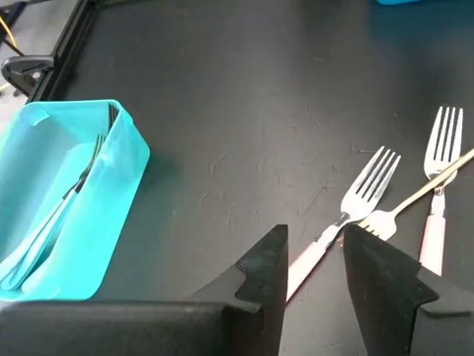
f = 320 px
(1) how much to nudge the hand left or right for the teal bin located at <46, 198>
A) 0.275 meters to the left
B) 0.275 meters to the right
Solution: A)
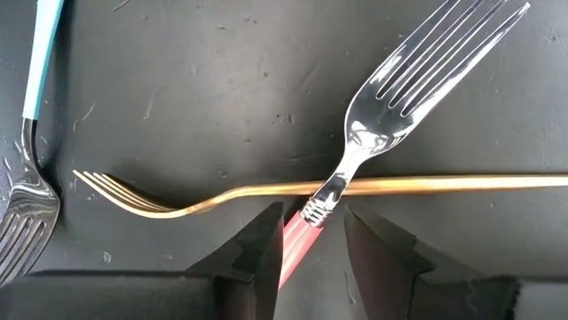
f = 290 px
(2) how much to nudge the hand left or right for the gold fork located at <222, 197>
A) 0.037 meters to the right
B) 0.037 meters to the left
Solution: B)
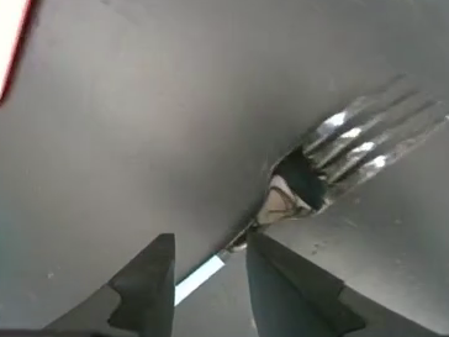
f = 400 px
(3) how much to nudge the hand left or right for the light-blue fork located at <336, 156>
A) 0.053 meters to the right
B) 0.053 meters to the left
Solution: A)
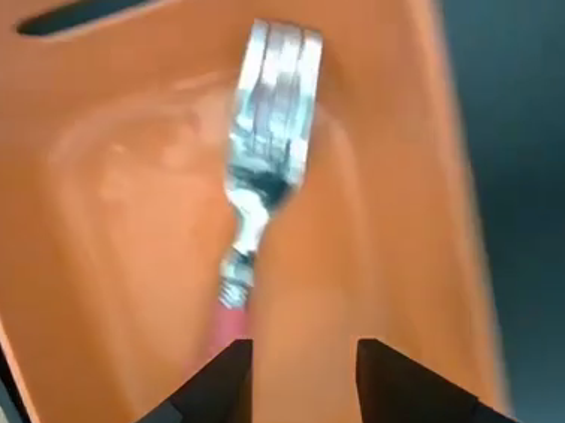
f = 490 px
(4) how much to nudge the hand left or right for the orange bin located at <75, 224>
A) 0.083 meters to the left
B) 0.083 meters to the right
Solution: A)
